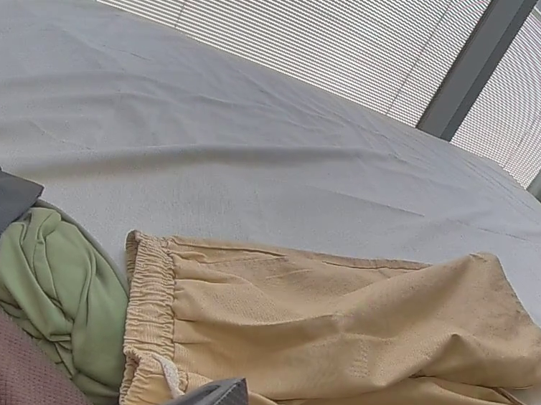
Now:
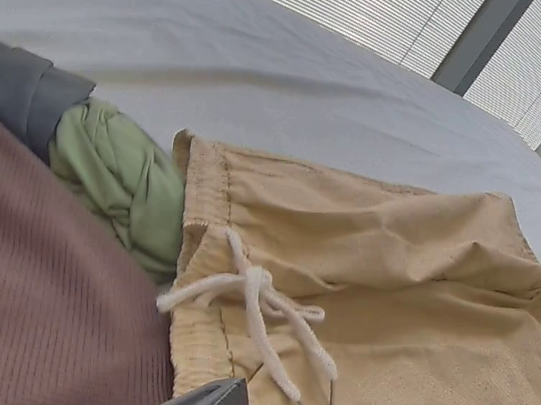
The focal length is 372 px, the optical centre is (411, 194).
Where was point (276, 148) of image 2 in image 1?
[239, 234]
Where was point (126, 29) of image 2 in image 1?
[87, 110]
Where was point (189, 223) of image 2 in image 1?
[128, 348]
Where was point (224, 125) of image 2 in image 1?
[186, 214]
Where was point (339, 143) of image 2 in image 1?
[310, 218]
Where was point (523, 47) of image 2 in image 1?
[509, 84]
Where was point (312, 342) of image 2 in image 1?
out of view
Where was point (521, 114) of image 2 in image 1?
[512, 150]
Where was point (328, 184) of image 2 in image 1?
[293, 272]
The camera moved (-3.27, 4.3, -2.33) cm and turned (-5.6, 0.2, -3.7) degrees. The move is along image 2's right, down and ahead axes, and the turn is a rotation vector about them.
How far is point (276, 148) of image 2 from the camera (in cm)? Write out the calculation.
Match in image 1: (239, 234)
Lens distortion: too large to triangulate
Estimated depth ≈ 37.7 cm
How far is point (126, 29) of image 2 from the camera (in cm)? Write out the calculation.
Match in image 1: (87, 110)
Lens distortion: too large to triangulate
Estimated depth ≈ 36.2 cm
